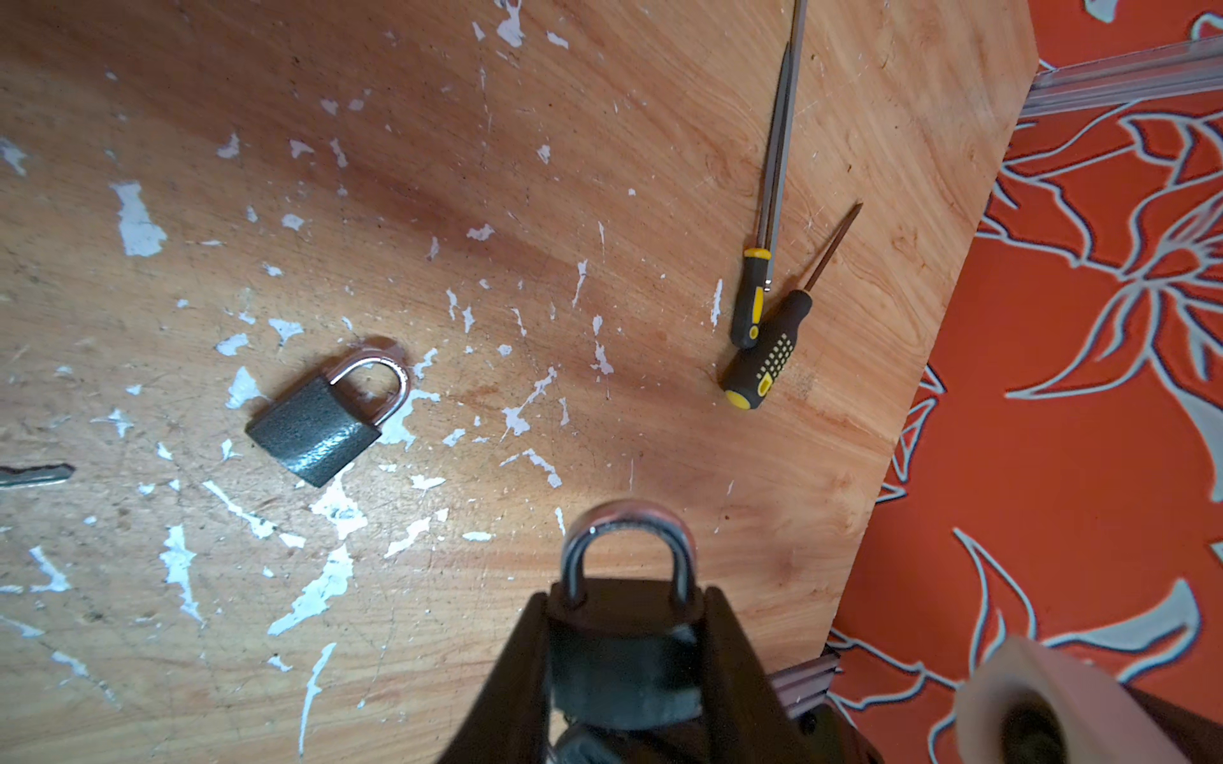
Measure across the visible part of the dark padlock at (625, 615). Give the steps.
Actual span ≈ 3.0 cm
Edges: (548, 615), (702, 615)
Apparent span = 702 - 548 = 154 px
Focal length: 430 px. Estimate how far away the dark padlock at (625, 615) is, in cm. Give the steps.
Depth = focal length × actual span / apparent span = 430 × 3.0 / 154 = 8.4 cm
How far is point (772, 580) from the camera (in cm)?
41.0
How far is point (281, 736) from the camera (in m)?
0.185
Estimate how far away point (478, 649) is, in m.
0.233
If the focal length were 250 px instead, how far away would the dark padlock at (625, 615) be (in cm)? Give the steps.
Depth = focal length × actual span / apparent span = 250 × 3.0 / 154 = 4.9 cm
